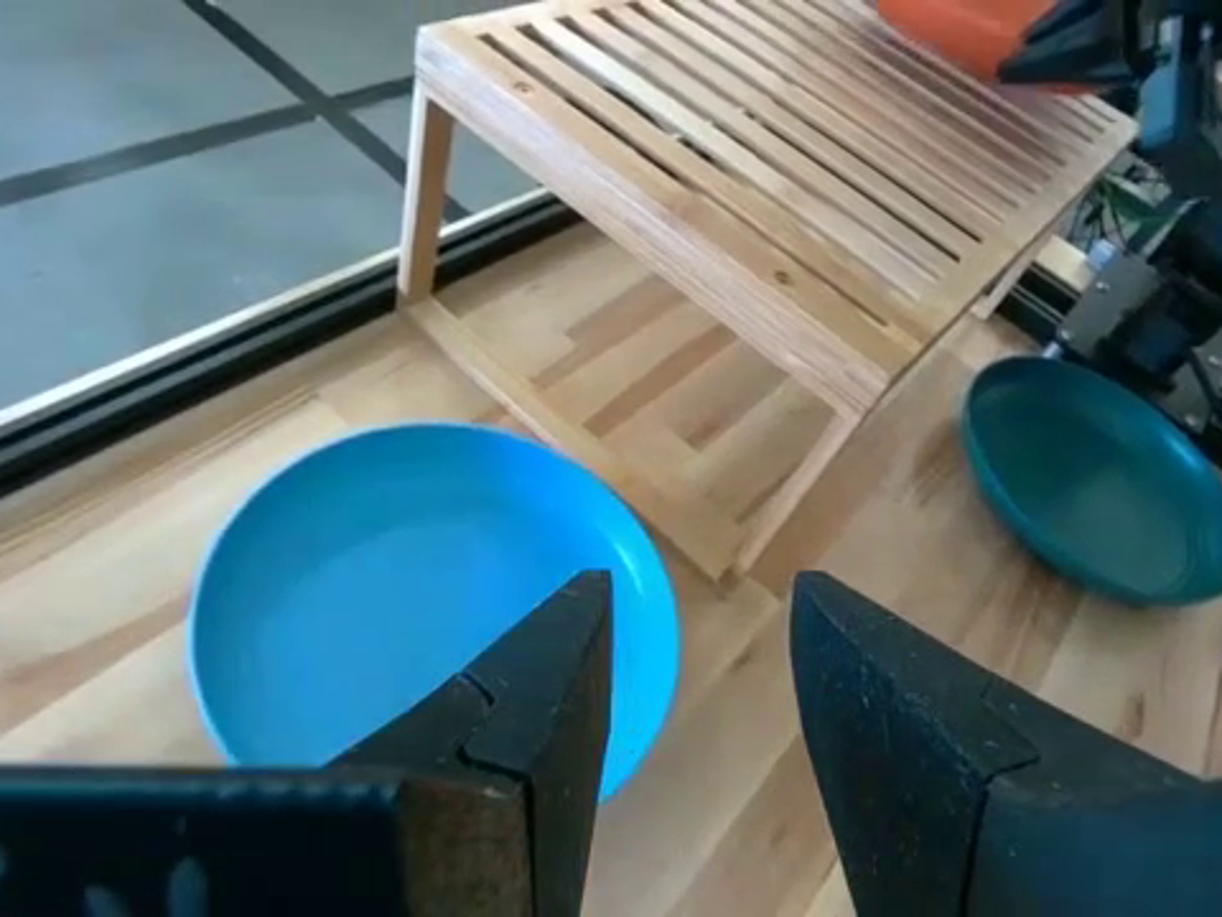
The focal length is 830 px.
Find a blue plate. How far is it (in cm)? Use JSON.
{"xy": [398, 546], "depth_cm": 38.3}
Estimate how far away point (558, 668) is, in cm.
7.5
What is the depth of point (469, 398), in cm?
45.7
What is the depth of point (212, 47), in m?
2.038
